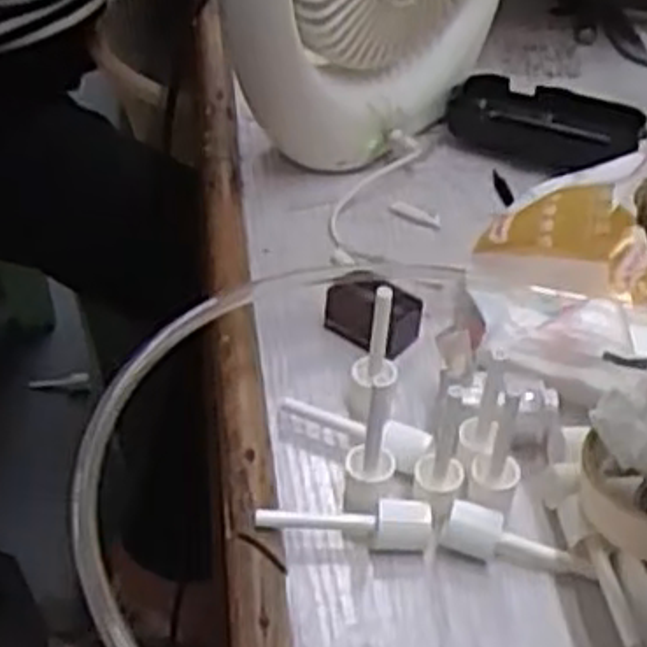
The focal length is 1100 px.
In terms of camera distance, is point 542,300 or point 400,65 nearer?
point 542,300

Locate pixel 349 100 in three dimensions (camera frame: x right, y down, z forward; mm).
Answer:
(14, -118, 580)

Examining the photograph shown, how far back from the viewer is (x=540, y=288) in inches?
19.73

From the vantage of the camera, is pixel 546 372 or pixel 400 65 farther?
pixel 400 65

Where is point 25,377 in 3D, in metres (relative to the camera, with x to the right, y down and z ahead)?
(-0.391, 0.071, 1.511)

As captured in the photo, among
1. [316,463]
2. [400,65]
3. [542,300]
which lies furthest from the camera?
[400,65]

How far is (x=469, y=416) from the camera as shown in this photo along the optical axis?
0.444 m

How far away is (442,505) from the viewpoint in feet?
1.371

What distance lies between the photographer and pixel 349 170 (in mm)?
596

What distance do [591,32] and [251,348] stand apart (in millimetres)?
381

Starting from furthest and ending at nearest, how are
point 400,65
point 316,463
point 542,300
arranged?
point 400,65
point 542,300
point 316,463

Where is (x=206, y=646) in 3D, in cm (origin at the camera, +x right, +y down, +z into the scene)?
(-11.2, 31.5, 110.5)

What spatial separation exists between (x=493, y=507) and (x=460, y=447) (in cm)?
2.7

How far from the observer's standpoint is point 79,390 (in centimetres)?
144.1

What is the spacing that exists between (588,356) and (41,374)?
112.9 cm

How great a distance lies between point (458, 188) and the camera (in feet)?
1.972

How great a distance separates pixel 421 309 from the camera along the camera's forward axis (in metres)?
0.497

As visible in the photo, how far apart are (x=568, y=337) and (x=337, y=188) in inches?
7.15

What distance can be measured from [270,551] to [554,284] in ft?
0.609

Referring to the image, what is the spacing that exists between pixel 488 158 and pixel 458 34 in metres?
0.074

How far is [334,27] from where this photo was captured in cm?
54.3

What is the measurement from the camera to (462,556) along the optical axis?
0.414 metres
